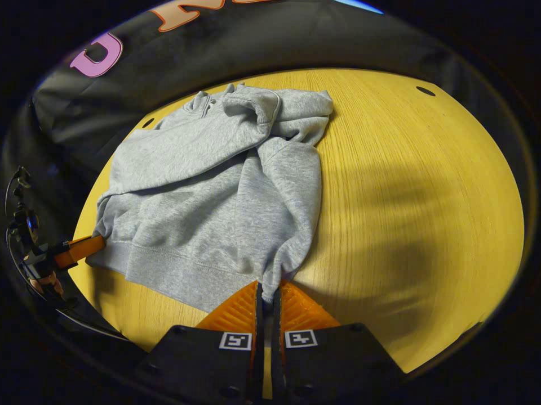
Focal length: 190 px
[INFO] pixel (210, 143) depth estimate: 198 millimeters
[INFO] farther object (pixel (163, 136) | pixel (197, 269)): Pixel (163, 136)
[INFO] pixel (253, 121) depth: 169 millimeters
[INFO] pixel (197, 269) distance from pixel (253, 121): 175 millimeters
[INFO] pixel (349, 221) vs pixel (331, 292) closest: Pixel (331, 292)
